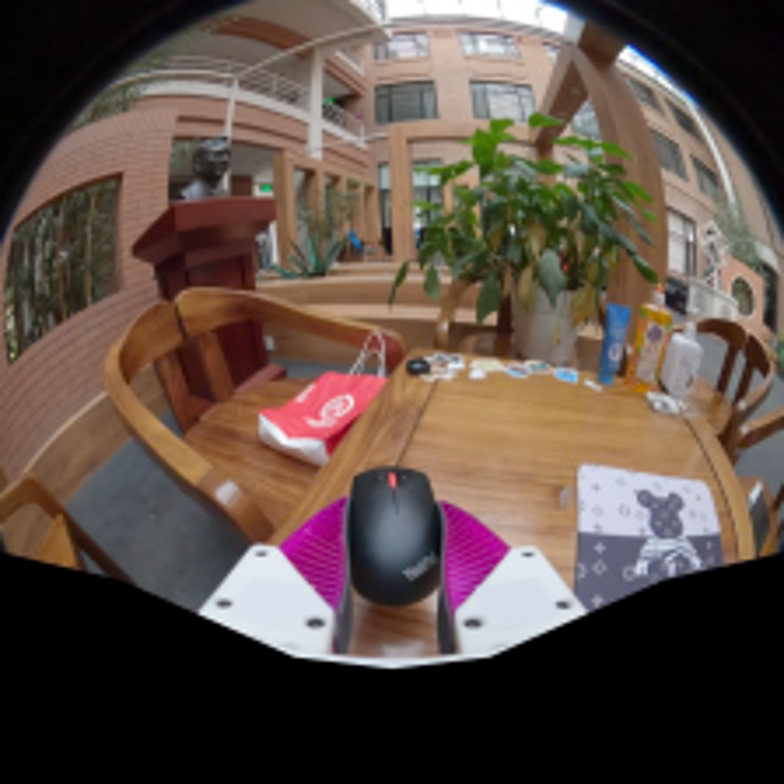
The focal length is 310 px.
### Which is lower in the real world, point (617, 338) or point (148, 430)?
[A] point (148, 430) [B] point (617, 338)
A

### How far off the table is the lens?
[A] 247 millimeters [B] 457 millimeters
A

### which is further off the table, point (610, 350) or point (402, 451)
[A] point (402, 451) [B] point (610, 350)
B

